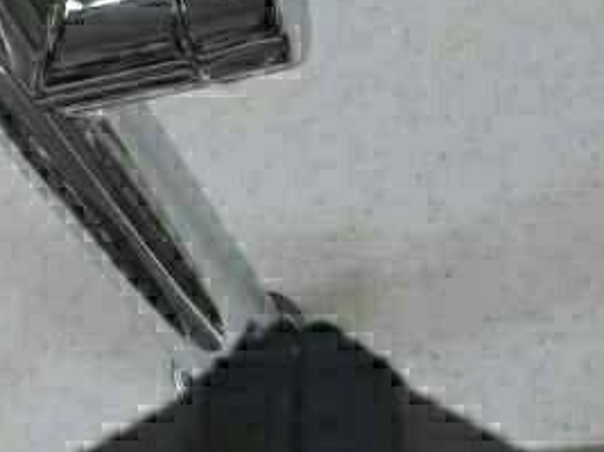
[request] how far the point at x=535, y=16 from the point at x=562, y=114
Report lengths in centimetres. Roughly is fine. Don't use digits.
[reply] Five centimetres
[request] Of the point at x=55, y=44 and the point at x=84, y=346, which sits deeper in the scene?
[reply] The point at x=84, y=346
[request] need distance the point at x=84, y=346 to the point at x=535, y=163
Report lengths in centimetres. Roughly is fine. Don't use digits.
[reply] Eighteen centimetres
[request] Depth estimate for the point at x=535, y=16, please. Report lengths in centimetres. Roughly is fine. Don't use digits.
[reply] Fifty-seven centimetres
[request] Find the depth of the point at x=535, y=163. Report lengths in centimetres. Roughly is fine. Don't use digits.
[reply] Fifty-four centimetres
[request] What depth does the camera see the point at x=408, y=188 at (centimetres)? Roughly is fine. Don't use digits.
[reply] Fifty-five centimetres
